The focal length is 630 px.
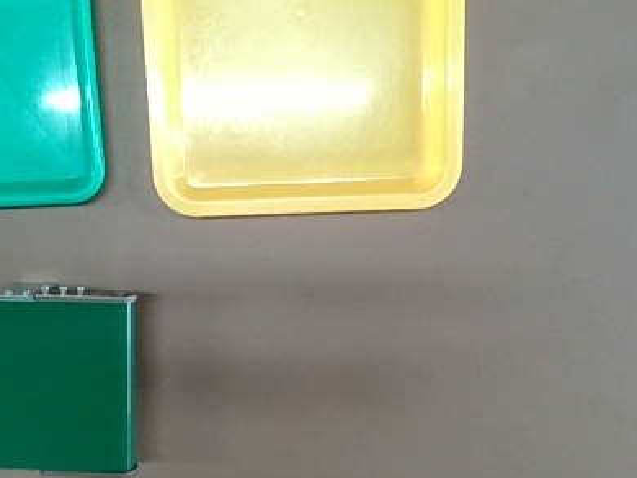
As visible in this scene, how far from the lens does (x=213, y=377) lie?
1.911 ft

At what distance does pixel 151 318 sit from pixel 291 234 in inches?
5.97

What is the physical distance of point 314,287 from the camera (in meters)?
0.583

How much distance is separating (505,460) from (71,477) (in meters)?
0.425

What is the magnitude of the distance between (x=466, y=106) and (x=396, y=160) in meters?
0.076

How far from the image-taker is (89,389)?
0.506 metres

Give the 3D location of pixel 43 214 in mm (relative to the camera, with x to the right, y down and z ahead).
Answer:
(-248, -23, 551)

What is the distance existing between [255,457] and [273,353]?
107mm

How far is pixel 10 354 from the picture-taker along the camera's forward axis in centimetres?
49.5

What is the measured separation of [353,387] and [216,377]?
13.0 cm

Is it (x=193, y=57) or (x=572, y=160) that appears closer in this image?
(x=193, y=57)

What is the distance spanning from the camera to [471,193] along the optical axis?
1.932 ft

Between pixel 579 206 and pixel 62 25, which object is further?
pixel 579 206

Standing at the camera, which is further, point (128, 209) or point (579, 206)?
point (579, 206)

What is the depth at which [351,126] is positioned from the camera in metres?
0.572

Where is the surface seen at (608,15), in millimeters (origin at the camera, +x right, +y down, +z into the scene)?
(247, -191, 585)

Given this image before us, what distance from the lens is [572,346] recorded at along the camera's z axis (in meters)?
0.615

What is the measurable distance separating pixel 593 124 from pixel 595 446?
30.6cm

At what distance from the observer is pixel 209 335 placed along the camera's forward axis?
0.578m

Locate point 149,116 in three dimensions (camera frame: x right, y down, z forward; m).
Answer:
(-0.147, -0.106, 0.544)

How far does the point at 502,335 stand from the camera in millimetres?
606
